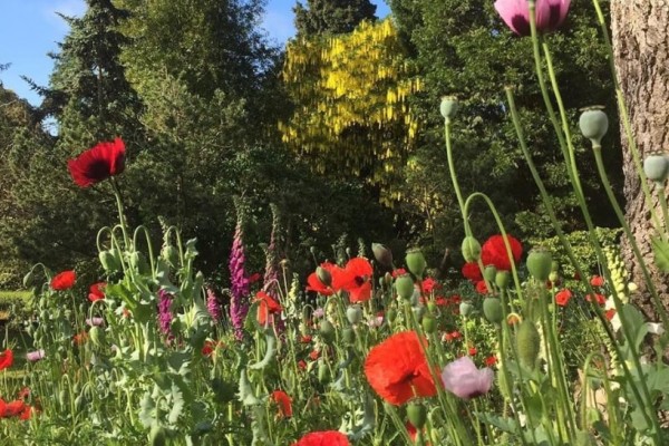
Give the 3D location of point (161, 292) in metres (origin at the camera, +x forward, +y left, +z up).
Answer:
(3.17, 0.70, -0.28)

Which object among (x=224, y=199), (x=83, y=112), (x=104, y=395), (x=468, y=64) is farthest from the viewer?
(x=83, y=112)

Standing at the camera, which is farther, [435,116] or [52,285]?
[435,116]

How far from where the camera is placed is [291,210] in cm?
1141

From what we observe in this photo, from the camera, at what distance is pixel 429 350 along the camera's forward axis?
1.07 meters

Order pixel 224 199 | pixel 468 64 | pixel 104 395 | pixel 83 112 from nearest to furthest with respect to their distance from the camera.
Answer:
pixel 104 395 → pixel 224 199 → pixel 468 64 → pixel 83 112

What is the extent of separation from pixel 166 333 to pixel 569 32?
11.6 metres

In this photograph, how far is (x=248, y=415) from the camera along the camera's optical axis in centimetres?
175

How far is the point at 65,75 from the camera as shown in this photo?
17797 millimetres

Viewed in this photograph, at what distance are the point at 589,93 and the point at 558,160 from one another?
1.23 m

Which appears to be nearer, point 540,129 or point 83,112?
point 540,129

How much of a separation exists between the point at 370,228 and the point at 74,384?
1050cm

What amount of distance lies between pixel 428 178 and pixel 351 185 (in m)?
1.42

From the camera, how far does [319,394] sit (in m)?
2.38

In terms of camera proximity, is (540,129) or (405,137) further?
(405,137)

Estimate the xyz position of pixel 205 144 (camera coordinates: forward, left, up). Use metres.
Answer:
(11.19, 1.84, 1.12)

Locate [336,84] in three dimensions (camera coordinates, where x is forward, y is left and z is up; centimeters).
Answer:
(1487, -3, 264)

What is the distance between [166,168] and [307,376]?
25.9ft

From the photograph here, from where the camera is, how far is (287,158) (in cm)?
1280

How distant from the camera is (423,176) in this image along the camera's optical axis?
12.4m

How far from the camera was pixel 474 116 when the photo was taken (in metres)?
13.2

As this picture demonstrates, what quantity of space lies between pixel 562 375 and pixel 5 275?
14997 mm

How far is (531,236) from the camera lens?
1138 cm
